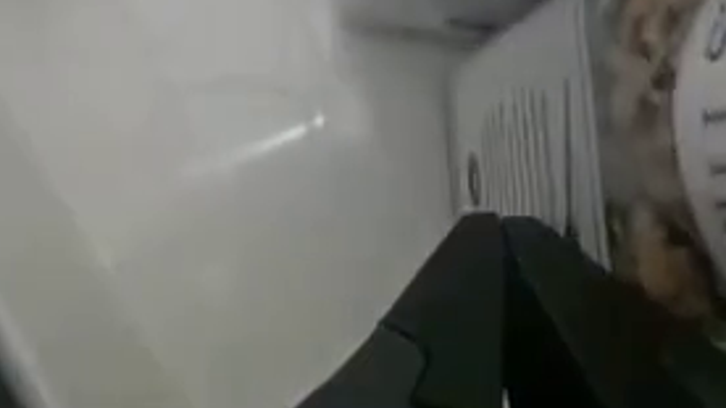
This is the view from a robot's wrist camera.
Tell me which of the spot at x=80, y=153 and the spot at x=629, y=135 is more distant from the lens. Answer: the spot at x=80, y=153
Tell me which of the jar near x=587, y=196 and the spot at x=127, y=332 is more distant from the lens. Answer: the spot at x=127, y=332
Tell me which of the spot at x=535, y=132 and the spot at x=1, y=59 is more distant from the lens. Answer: the spot at x=1, y=59
